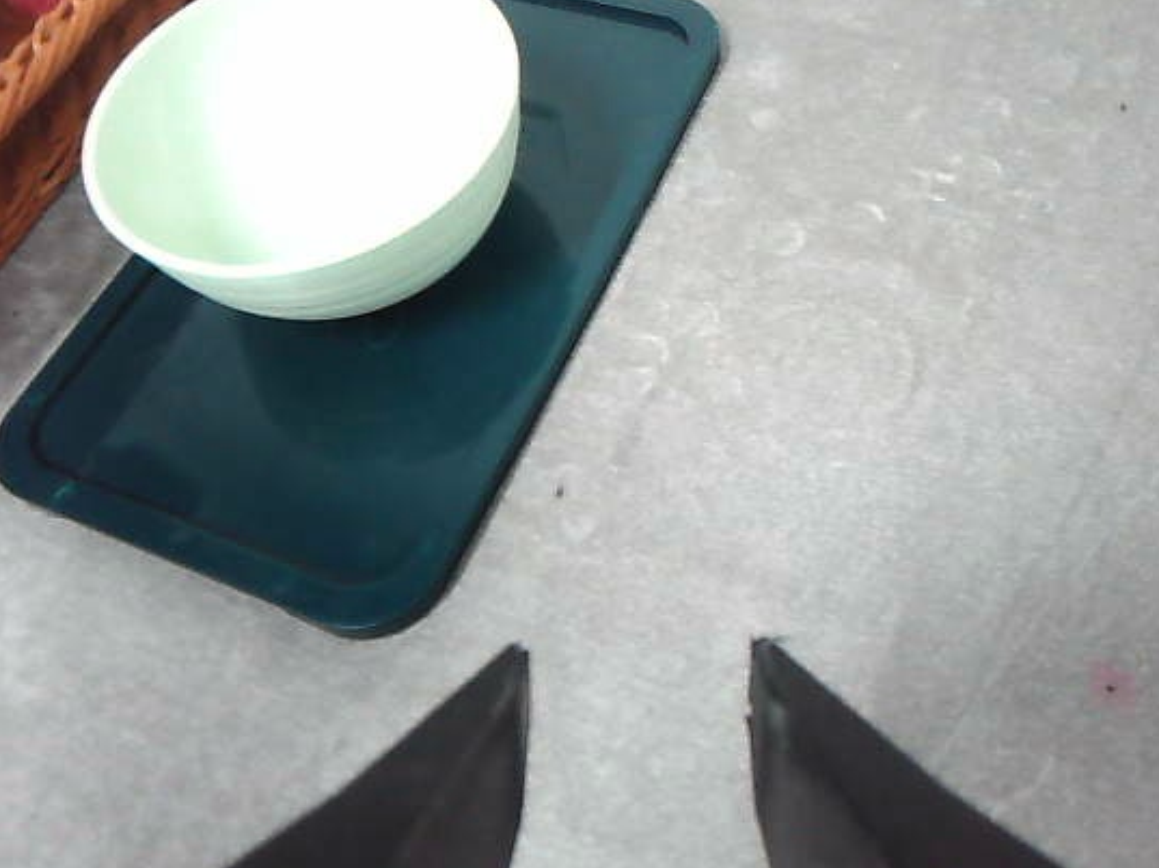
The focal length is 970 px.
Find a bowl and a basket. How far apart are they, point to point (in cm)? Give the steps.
Bowl: at (298, 150), depth ≈ 34.4 cm
Basket: at (5, 152), depth ≈ 33.1 cm
Difference across the image ≈ 9.5 cm
Depth difference = 34.4 − 33.1 = 1.3 cm
Total distance = √(difference across the image² + depth difference²) = √(9.5² + 1.3²) = 9.6 cm
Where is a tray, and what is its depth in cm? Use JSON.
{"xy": [318, 465], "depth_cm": 30.1}
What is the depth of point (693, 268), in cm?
32.7
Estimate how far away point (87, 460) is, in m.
0.310
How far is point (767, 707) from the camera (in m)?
0.106
